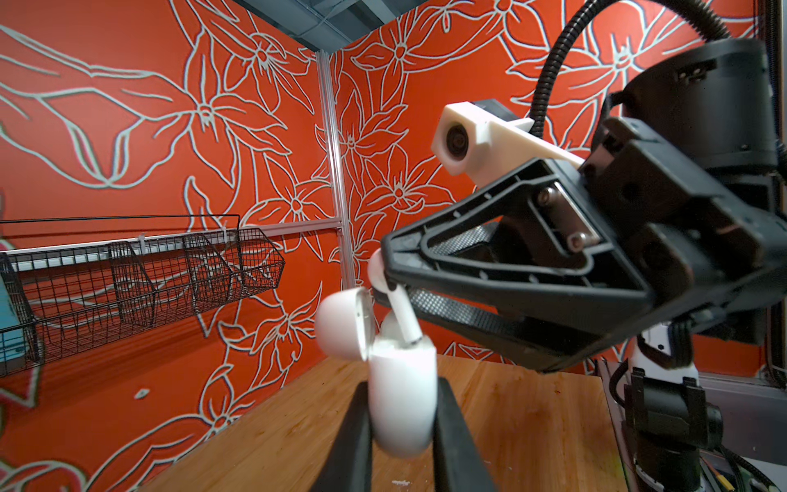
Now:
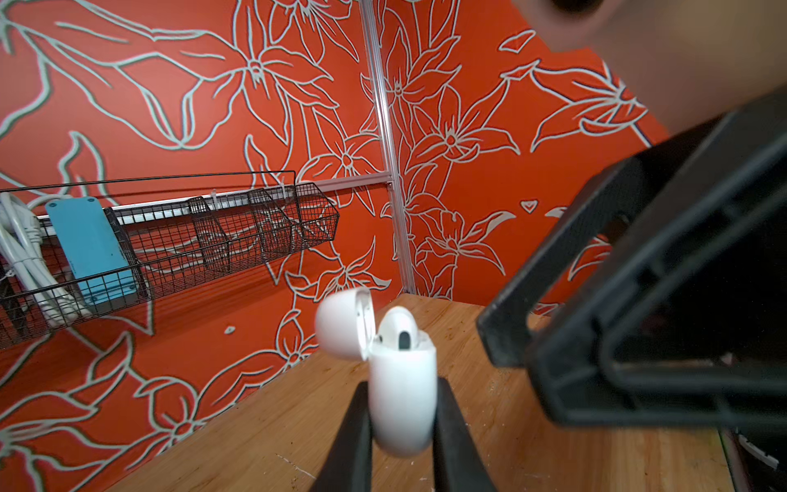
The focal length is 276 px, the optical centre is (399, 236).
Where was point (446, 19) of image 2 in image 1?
[396, 89]
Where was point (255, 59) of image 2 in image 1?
[205, 104]
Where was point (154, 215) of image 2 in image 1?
[61, 261]
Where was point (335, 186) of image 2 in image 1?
[283, 230]
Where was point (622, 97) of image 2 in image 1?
hidden
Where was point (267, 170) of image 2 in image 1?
[208, 213]
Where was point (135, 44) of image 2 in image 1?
[67, 78]
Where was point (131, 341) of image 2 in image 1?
[3, 417]
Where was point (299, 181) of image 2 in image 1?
[243, 225]
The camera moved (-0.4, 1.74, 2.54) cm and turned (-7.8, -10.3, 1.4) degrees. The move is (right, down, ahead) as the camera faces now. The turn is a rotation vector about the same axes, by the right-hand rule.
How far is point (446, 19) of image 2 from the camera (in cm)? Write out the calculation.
Same point in image 1: (396, 89)
Lens distortion: small, but non-square pixels can throw off triangulation
Estimated depth ≈ 74.7 cm
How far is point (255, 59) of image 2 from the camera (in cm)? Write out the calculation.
Same point in image 1: (205, 104)
Lens distortion: small, but non-square pixels can throw off triangulation
Estimated depth ≈ 62.8 cm
